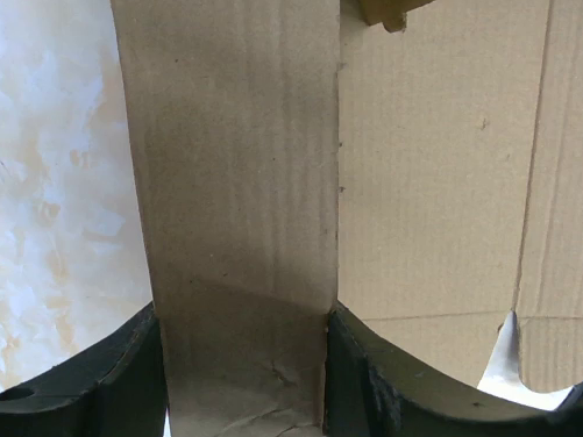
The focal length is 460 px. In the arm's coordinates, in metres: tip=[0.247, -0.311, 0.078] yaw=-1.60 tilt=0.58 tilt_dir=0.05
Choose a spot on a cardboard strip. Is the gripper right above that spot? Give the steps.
Cardboard strip: pixel (230, 52)
Spot straight below the gripper: (246, 308)
Error right in the picture ≈ -0.001 m
Error up in the picture ≈ 0.075 m
Picture right, in the arm's axes = (cos(yaw), sin(yaw)) = (cos(-1.60), sin(-1.60)) = (-0.029, -1.000)
Picture up, in the arm's axes = (-sin(yaw), cos(yaw)) = (1.000, -0.029)
Move = error right · picture right + error up · picture up = -0.001 · (-0.029, -1.000) + 0.075 · (1.000, -0.029) = (0.075, -0.001) m
New position = tip + move = (0.247, -0.311) + (0.075, -0.001) = (0.322, -0.312) m
Distance to move = √(0.075² + (-0.001)²) = 0.075 m
Lined up (within 0.02 m)? 0.075 ≥ 0.02, so no
